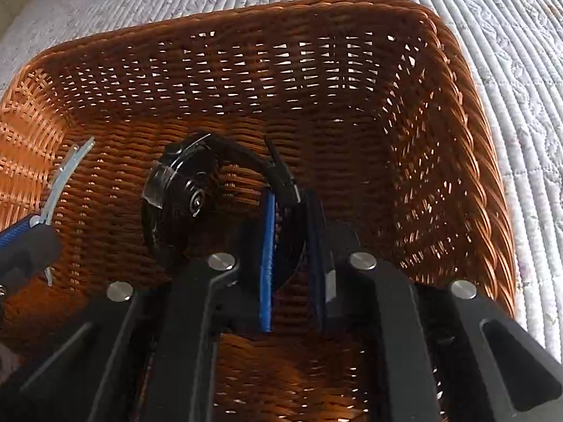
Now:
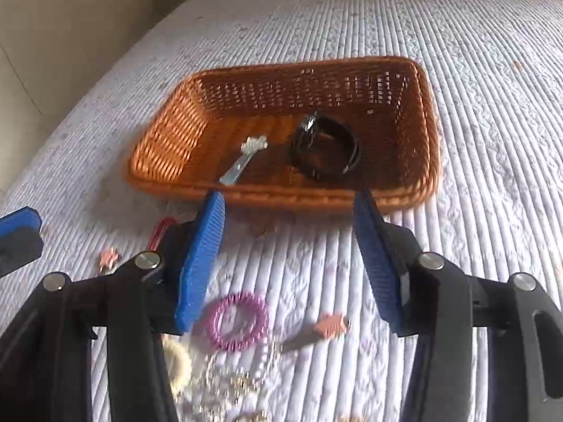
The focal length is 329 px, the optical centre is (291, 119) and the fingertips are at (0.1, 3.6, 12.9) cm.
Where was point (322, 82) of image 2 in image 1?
[233, 55]
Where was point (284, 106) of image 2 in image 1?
[169, 107]
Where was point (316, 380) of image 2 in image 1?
out of view
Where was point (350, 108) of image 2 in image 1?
[295, 102]
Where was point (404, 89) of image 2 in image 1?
[407, 67]
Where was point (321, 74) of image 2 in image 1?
[231, 39]
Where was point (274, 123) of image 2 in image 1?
[153, 142]
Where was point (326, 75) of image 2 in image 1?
[241, 40]
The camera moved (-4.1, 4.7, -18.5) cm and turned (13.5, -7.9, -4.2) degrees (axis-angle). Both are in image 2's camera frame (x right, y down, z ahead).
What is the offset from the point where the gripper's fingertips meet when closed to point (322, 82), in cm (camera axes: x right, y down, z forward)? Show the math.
In image 1: (233, 55)
Lens distortion: small
With the camera's turn undone = (233, 55) rotated by (-13.5, 7.9, 4.2) degrees = (282, 131)
Disparity in y = 131 − 82 = 49 px
Pixels from centre = 131 − 119 = 12 px
Depth = (focal length × move down − pixels from centre × move ahead) / disparity = (329 × 4.7 − 12 × (-18.5)) / 49 = (1546.3 − (-222)) / 49 = 1768.3 / 49 = 36.1 cm
Right of the camera = (x − centre x) × depth / focal length = (322 − 291) × 36.1 / 329 = 3.4 cm
Down from the camera = (y − centre y) × depth / focal length = (82 − 119) × 36.1 / 329 = -4.1 cm
Offset = (right, down, depth) − fingertips = (3.4, -4.1, 36.1) − (0.1, 3.6, 12.9) = (3.3, -7.7, 23.2) cm
Between the fingers? no
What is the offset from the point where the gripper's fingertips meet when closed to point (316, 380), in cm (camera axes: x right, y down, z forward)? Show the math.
In image 1: out of view, so can't triangulate
Estimated depth ≈ 17.3 cm
Right of the camera ≈ 1.8 cm
Down from the camera ≈ 18.0 cm
Offset = (right, down, depth) − fingertips = (1.8, 18.0, 17.3) − (0.1, 3.6, 12.9) = (1.7, 14.4, 4.4) cm
Between the fingers? no
